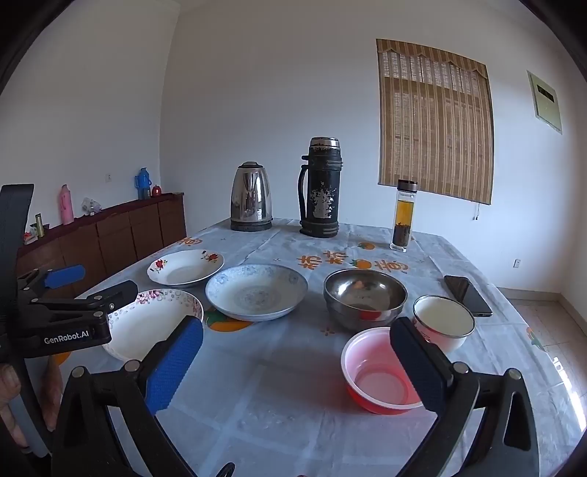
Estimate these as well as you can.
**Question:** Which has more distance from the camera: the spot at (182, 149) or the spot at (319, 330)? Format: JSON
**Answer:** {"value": "spot at (182, 149)"}

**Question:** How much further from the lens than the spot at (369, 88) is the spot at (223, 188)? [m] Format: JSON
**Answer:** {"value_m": 0.73}

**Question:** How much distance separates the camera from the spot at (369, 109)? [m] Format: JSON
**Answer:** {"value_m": 1.59}

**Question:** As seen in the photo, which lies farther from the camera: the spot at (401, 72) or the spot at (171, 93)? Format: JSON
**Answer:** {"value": "spot at (171, 93)"}

